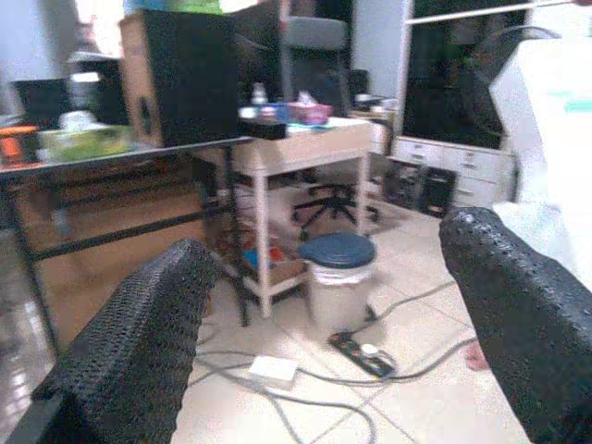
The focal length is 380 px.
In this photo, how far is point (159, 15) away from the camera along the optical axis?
946 millimetres

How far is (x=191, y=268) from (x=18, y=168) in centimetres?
100.8

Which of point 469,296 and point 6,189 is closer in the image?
point 469,296

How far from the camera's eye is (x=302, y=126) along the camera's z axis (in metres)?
1.41

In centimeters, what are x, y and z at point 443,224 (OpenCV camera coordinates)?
(3.8, 0.1, 9.9)

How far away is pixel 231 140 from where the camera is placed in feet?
3.92

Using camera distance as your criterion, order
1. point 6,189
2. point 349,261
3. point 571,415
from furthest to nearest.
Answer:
point 349,261
point 6,189
point 571,415

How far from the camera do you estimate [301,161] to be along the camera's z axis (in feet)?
4.56

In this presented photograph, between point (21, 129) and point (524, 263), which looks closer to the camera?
point (524, 263)

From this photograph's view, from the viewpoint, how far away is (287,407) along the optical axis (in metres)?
1.08

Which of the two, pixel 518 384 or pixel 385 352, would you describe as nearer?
pixel 518 384

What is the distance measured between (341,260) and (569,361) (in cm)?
120.8

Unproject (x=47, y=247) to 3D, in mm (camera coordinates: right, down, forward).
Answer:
(-714, 77, 1056)

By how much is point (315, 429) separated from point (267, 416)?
0.460ft

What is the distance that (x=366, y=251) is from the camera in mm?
1308

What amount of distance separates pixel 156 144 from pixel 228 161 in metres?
0.24

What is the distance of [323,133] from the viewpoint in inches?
55.94

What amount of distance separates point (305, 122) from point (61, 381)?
1.41m

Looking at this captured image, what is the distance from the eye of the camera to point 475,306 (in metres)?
0.08

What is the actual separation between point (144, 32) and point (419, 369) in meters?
1.26

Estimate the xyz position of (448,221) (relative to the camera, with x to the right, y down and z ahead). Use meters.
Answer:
(0.038, 0.000, 0.096)

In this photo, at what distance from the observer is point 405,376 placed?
3.871ft

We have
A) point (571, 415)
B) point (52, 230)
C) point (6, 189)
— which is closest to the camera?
point (571, 415)
